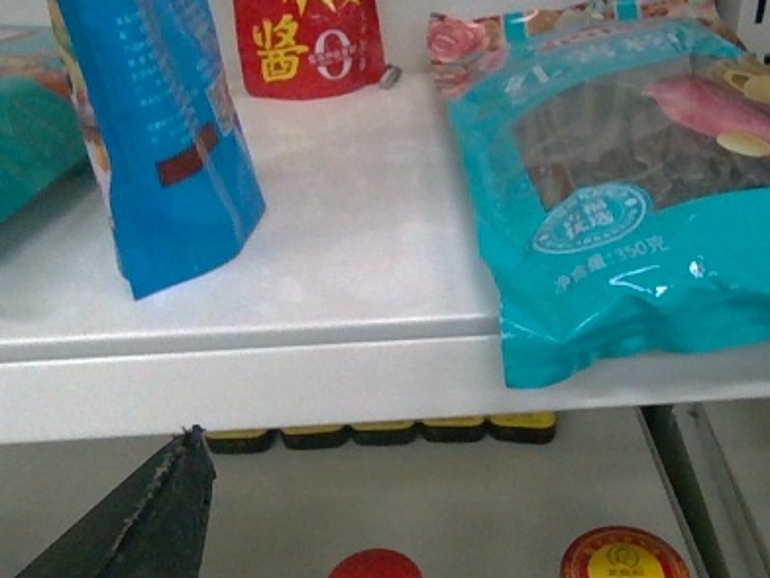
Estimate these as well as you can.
What's the spacing between the jaw tips and the teal noodle bag at pixel (674, 201) in mm? No need to be exact. Don't use digits.
One hundred ninety-three millimetres
